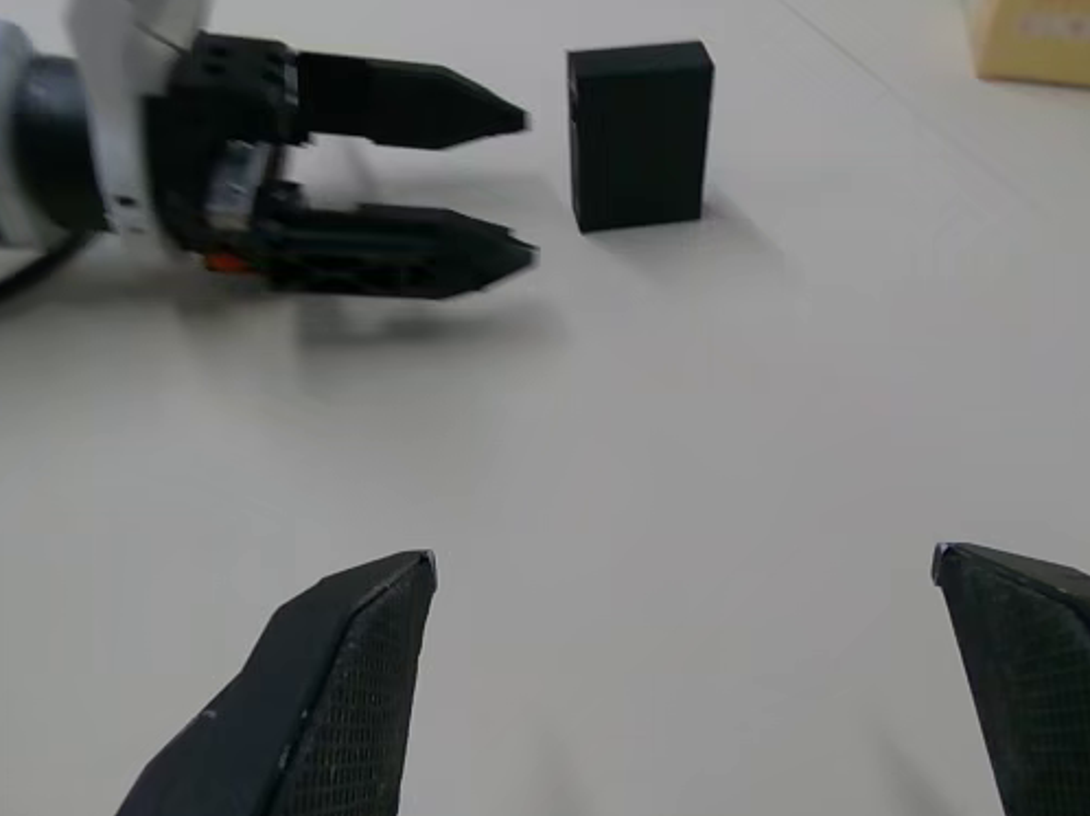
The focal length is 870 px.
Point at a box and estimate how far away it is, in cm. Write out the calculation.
Pixel: (638, 134)
Endpoints: (639, 47), (644, 227)
Size in the image = √((644 − 639)² + (227 − 47)²) = 180 px
True size ≈ 5.9 cm
Depth = focal length × true size / size in the image = 870 × 5.9 / 180 = 28.5 cm
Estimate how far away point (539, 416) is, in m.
0.249
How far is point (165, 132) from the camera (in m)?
0.234
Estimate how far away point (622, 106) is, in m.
0.277
